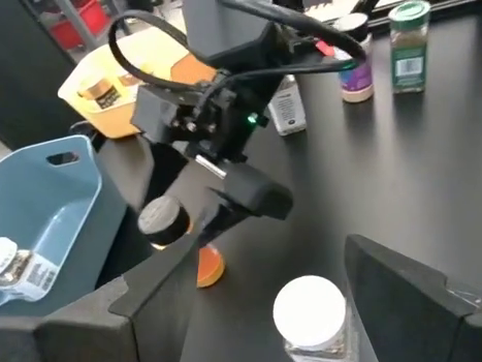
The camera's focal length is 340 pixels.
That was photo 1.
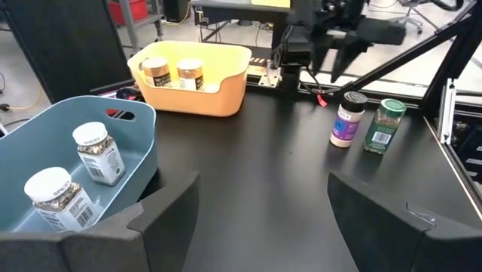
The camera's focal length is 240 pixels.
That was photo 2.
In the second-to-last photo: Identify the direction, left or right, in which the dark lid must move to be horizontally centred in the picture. right
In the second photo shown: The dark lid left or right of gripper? right
